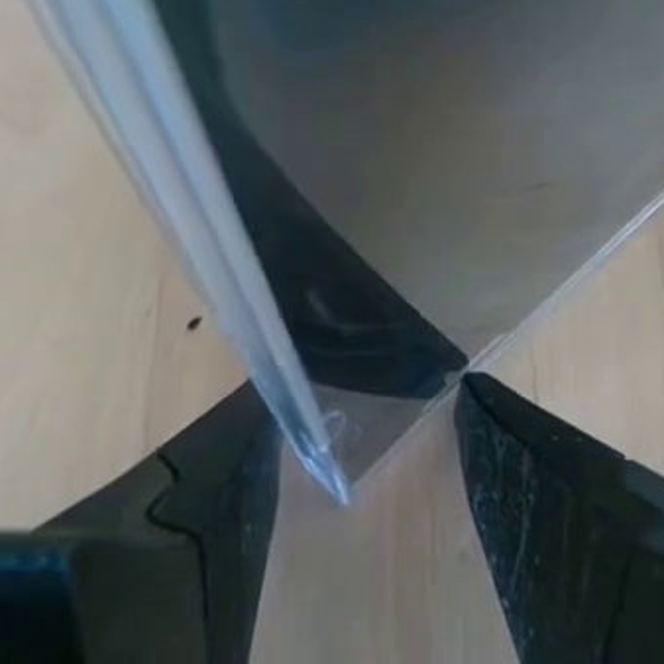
How far does the case @ (342, 439) sit to either side of the jaws?
=> left by 5 millimetres
Could you estimate how far the case @ (342, 439) is from the camera?
=> 110 millimetres
Based on the wrist camera, what up or down move of the end effector aligns it with the case @ (342, 439)?
=> down by 4 millimetres
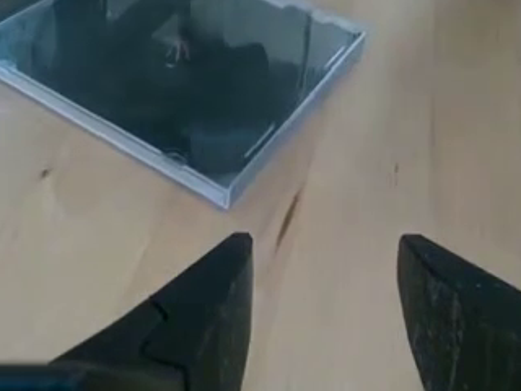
How far does the case @ (168, 59) sit to either side of the jaws?
=> left by 61 millimetres
Could you estimate how far the case @ (168, 59) is from the camera?
=> 239 millimetres
Based on the wrist camera, what up or down move of the end effector aligns it with the case @ (168, 59)?
=> up by 22 millimetres
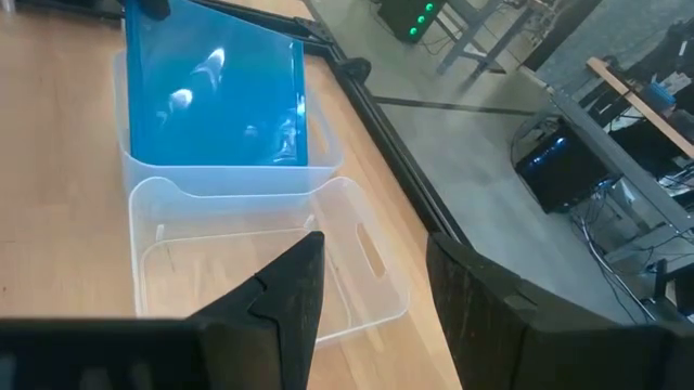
Could you estimate how far the empty tub @ (358, 255) is from the camera?
=> 402 millimetres
Based on the wrist camera, what up or down move of the end effector aligns it with the empty tub @ (358, 255)?
=> down by 150 millimetres
